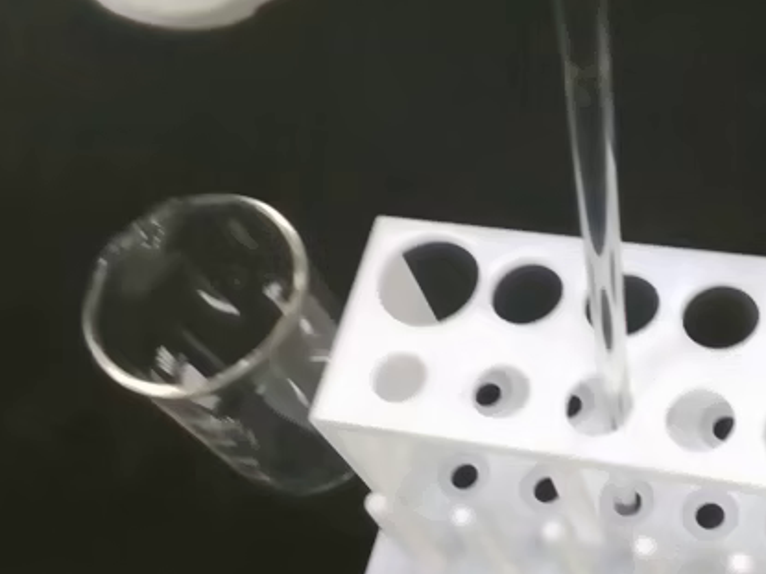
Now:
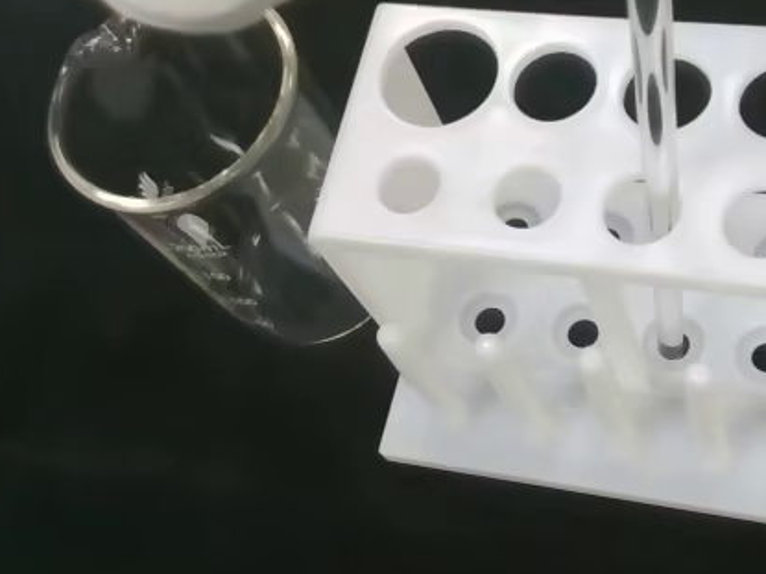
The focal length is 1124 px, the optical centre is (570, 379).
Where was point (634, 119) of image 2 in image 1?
[591, 325]
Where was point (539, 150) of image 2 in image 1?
[513, 349]
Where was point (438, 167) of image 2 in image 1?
[425, 362]
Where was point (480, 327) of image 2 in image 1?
[456, 482]
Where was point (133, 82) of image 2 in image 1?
[159, 273]
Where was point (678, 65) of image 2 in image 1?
[629, 282]
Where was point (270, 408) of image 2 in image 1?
[263, 553]
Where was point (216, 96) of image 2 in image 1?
[230, 282]
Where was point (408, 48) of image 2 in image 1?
[404, 255]
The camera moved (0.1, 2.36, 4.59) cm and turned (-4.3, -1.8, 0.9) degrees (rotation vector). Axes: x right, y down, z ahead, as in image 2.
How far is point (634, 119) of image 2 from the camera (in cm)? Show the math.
Same point in image 1: (591, 325)
Lens distortion: small
Without the rotation = (591, 325) rotated by (4.3, 1.8, -0.9) degrees = (625, 239)
Disparity in y = 239 - 119 = 120 px
Pixels from centre = 239 - 379 = -140 px
Depth = (focal length · move down - pixels from centre · move ahead) / disparity = (1124 · 2.36 - (-140) · 4.59) / 120 = (2652.64 - (-642.6)) / 120 = 3295.24 / 120 = 27.5 cm
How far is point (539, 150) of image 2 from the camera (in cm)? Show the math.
Same point in image 1: (513, 349)
Lens distortion: small
Without the rotation = (513, 349) rotated by (4.3, 1.8, -0.9) degrees = (547, 265)
Disparity in y = 265 - 150 = 115 px
Pixels from centre = 265 - 379 = -114 px
Depth = (focal length · move down - pixels from centre · move ahead) / disparity = (1124 · 2.36 - (-114) · 4.59) / 115 = (2652.64 - (-523.26)) / 115 = 3175.9 / 115 = 27.6 cm
